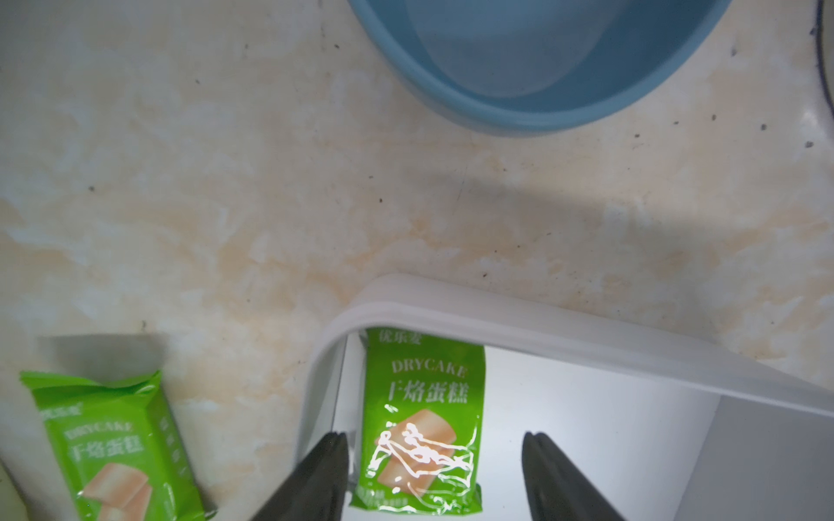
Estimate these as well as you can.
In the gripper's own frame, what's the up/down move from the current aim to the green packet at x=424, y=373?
Relative to where the jaws point in the wrist view, the green packet at x=424, y=373 is 0.013 m up.
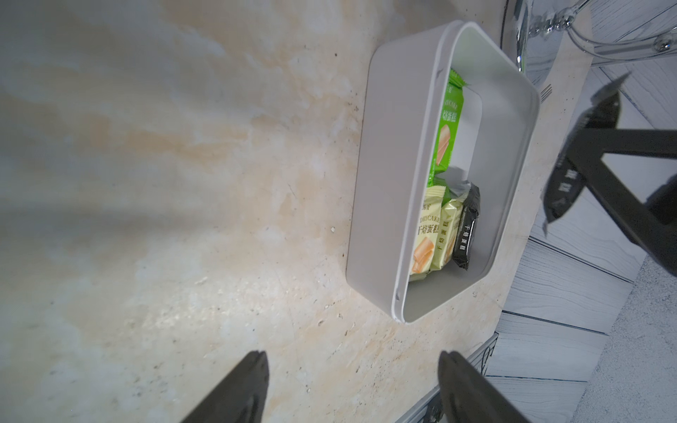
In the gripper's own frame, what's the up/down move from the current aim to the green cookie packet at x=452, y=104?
Relative to where the jaws point in the wrist view, the green cookie packet at x=452, y=104 is 0.079 m up.
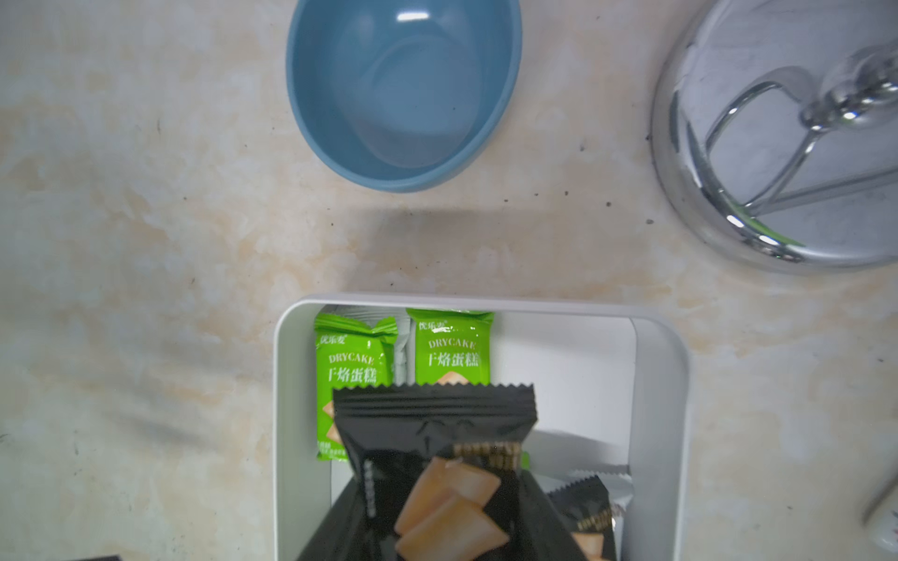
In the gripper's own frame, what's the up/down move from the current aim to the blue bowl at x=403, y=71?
Relative to where the jaws point in the wrist view, the blue bowl is 0.114 m up.
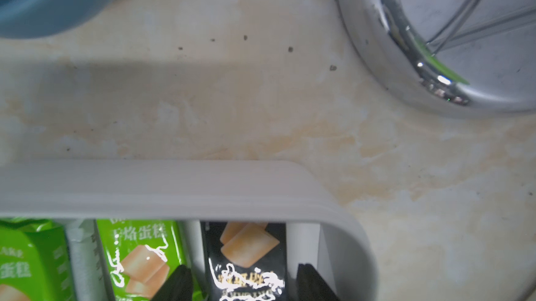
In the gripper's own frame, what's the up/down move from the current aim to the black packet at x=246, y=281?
Relative to where the jaws point in the wrist view, the black packet at x=246, y=281 is 0.021 m down.
